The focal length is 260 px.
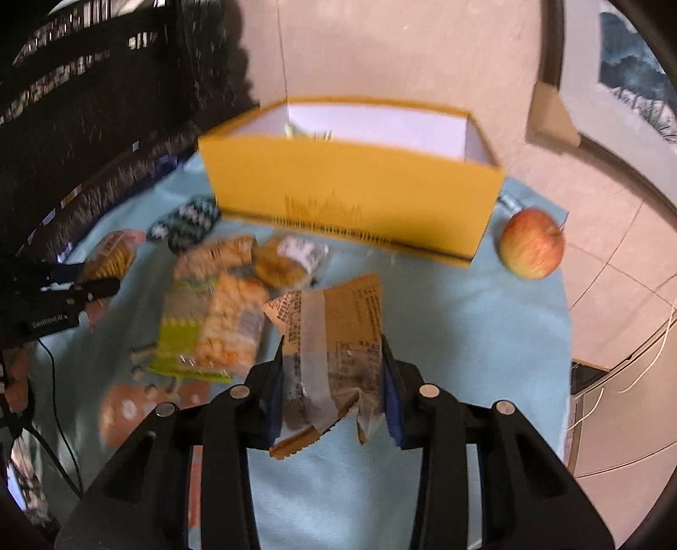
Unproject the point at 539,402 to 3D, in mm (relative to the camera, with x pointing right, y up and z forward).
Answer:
(179, -110, 155)

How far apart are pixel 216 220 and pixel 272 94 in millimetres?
346

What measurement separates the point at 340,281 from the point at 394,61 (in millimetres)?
393

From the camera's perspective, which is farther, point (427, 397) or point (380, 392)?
point (380, 392)

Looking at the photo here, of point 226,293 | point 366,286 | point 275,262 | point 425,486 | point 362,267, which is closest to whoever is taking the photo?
point 425,486

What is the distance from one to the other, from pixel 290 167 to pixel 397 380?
22.4cm

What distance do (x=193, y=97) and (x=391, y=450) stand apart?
71.0 centimetres

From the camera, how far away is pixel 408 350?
0.208m

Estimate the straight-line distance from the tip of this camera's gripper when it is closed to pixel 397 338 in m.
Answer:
0.103

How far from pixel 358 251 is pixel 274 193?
0.114 meters

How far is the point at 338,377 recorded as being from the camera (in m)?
0.099

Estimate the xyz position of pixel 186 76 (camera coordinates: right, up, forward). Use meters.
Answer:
(-0.334, 0.451, 0.382)

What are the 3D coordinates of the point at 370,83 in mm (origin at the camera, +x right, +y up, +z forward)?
(64, 351, 376)

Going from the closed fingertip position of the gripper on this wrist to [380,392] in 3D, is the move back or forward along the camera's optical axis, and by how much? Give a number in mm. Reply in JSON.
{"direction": "back", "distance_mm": 35}

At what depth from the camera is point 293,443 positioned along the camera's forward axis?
9.4cm

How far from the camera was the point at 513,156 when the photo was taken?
13.85 inches

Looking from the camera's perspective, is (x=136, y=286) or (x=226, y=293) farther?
(x=136, y=286)

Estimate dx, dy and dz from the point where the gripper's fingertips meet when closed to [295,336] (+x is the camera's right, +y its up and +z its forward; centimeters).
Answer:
(-1.9, 1.0, -1.5)

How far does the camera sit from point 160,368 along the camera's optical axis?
0.187 m

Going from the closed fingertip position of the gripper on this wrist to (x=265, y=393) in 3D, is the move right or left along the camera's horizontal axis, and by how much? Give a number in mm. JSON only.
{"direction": "left", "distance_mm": 24}

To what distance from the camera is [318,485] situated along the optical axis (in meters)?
0.140

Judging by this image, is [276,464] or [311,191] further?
[311,191]

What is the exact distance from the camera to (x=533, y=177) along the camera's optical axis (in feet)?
1.166

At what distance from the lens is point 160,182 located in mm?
434

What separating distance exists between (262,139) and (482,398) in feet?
1.008

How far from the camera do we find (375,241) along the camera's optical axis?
282 millimetres

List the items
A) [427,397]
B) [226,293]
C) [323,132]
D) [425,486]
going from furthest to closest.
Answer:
[323,132] → [226,293] → [427,397] → [425,486]
